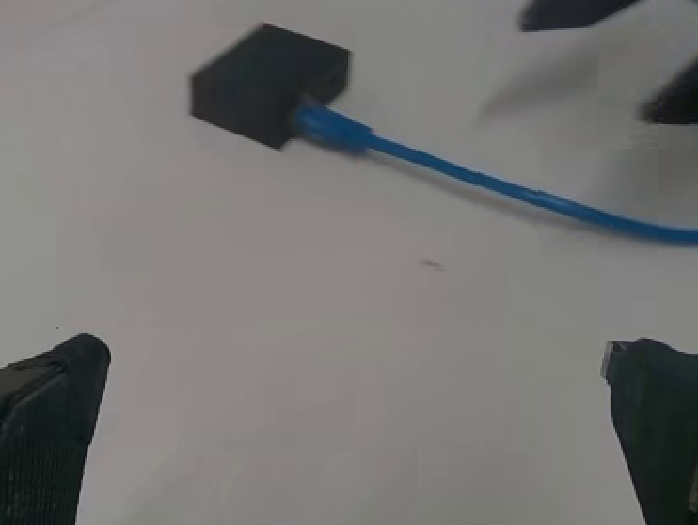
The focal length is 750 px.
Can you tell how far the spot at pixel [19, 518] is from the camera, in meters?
Roughly 0.070 meters

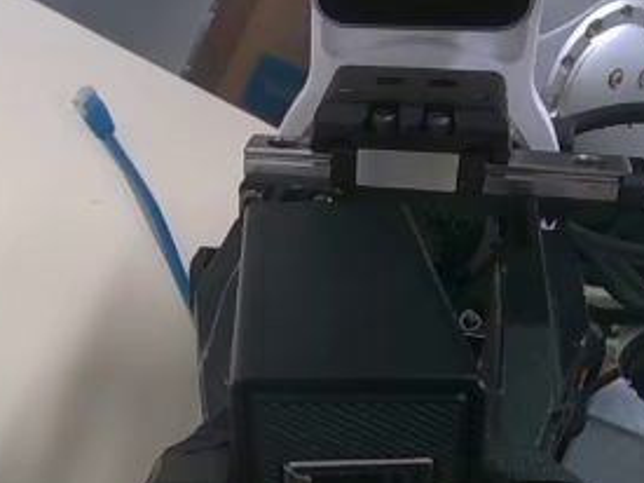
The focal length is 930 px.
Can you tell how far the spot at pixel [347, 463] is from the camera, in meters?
Roughly 0.075 meters

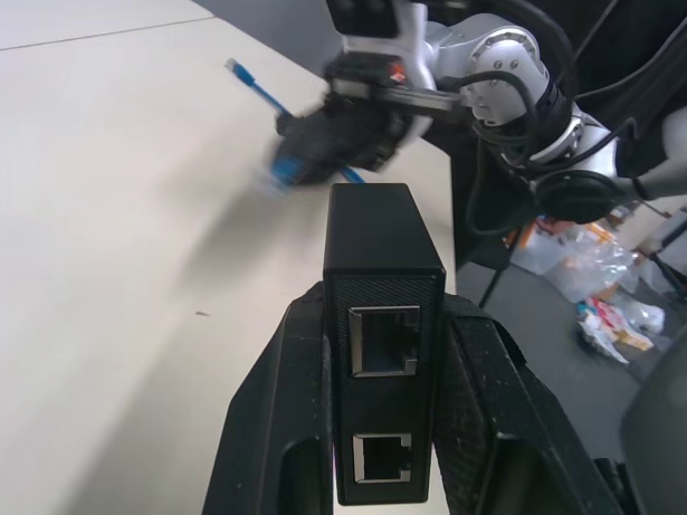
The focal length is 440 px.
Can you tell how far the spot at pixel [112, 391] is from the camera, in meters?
Roughly 0.177 meters

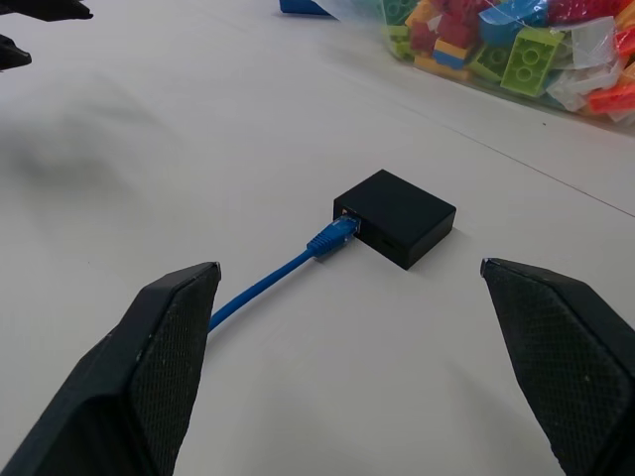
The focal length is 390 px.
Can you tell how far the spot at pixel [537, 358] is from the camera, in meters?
Roughly 0.078 meters

